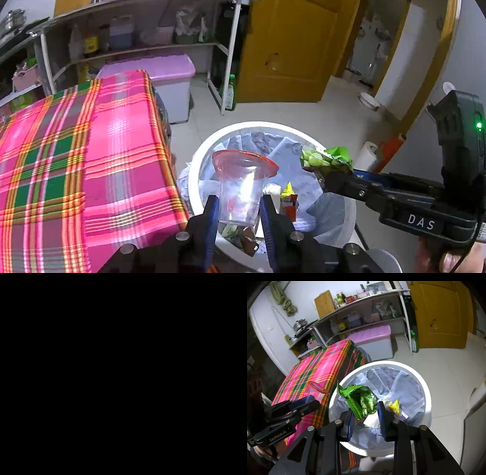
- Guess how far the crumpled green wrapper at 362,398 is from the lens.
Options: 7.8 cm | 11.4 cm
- 11.4 cm
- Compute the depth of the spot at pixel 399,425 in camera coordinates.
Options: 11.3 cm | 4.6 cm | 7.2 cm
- 7.2 cm
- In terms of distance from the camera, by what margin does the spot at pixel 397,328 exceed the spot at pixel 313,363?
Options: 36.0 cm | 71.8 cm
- 71.8 cm
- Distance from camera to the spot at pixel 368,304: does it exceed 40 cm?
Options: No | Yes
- Yes
